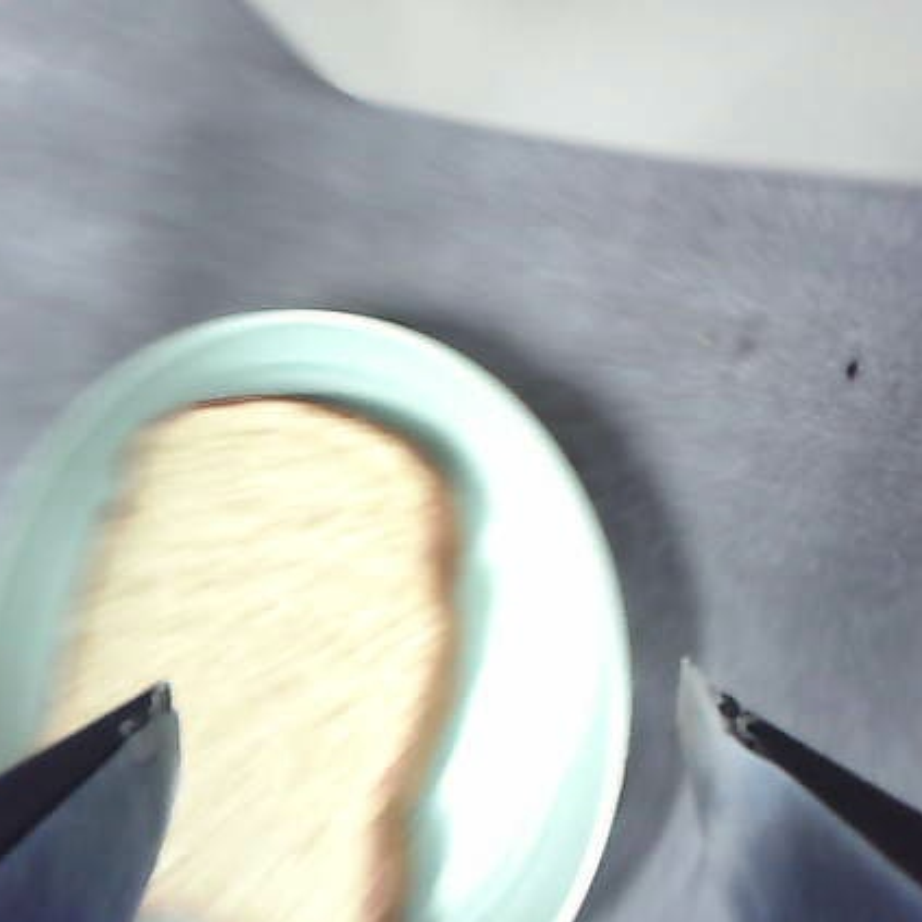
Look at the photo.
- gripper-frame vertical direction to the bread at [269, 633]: down
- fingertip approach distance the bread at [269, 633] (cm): 11.6
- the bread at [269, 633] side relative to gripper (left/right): left
